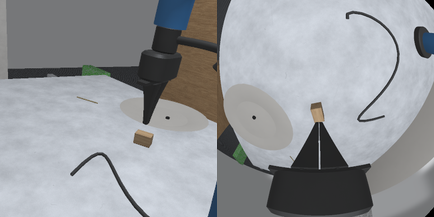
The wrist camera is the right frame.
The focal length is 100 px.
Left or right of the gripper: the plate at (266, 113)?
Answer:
left
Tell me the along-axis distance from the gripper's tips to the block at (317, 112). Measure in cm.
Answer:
2.2 centimetres
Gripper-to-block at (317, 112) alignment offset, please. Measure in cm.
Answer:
0.3 centimetres to the left and 1.0 centimetres up
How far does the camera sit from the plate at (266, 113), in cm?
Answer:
21.4 centimetres
